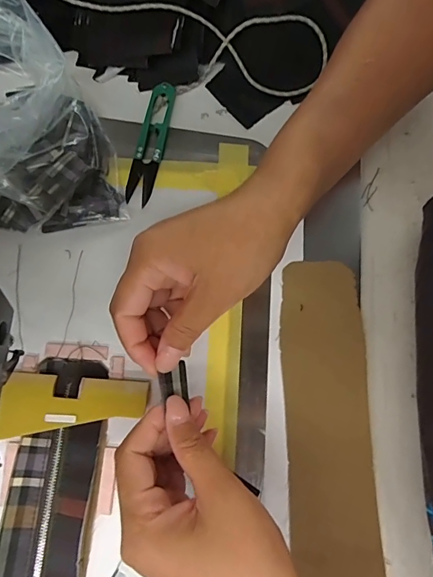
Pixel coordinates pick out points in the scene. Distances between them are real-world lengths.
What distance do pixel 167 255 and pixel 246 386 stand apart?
12.6 centimetres

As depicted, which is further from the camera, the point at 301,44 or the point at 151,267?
the point at 301,44

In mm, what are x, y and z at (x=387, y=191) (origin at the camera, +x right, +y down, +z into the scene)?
(143, -80, 338)

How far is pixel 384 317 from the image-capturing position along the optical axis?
31.1cm

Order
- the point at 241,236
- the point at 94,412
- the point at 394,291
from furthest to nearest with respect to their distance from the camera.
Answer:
the point at 394,291, the point at 94,412, the point at 241,236

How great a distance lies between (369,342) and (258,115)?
206 mm

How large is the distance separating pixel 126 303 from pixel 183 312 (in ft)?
0.108

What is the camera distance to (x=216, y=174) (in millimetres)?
330

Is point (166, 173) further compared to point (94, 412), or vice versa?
point (166, 173)

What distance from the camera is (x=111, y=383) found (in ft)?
0.959

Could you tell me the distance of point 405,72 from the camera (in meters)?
0.271

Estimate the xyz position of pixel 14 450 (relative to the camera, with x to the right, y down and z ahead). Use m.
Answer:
(-0.143, 0.115, 0.283)

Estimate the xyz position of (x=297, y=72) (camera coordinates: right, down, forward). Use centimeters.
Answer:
(6.7, -18.0, 34.1)

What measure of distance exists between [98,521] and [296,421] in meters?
0.152

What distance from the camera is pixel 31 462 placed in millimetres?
281

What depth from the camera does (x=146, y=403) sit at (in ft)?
0.945

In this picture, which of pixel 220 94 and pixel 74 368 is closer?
pixel 74 368

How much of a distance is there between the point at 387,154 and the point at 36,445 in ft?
1.180

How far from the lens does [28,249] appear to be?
0.317 meters

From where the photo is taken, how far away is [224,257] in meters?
0.220

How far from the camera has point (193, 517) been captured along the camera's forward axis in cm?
20.2

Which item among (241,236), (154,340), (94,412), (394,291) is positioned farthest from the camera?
(394,291)

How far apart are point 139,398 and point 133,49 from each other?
273mm
